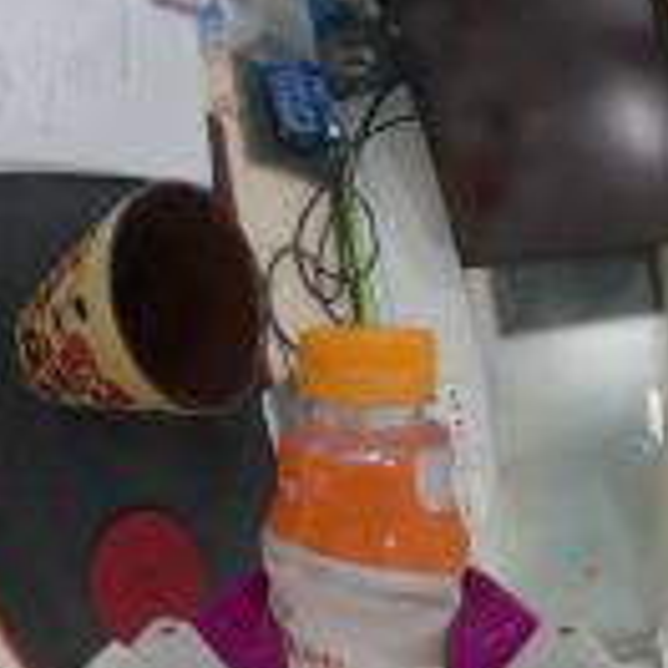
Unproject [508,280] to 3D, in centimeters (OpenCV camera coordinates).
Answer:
(21.3, -6.9, 51.3)

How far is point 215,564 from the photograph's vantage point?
10.40 inches

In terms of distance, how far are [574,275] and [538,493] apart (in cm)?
29.2

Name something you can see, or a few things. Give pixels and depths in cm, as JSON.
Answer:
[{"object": "brown paper cup", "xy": [139, 311], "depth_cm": 22.0}, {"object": "orange cap", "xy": [366, 366], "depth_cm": 9.7}]

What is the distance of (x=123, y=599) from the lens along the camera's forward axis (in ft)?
0.628

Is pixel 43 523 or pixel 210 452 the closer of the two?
pixel 43 523

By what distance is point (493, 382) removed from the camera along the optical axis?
0.533 meters

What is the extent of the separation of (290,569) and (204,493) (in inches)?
7.93

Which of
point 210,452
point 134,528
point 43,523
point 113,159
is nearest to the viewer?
point 43,523

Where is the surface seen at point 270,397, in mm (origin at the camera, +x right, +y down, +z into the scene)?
(-52, 51, 357)

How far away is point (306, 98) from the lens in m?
0.431

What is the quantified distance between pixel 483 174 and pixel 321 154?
21.1 cm

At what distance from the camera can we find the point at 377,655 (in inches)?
3.52

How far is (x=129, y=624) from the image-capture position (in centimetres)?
18.7

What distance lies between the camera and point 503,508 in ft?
1.782

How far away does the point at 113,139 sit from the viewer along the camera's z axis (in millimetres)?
235

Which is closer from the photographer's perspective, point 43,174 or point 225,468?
point 43,174

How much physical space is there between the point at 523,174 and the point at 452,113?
0.096 metres
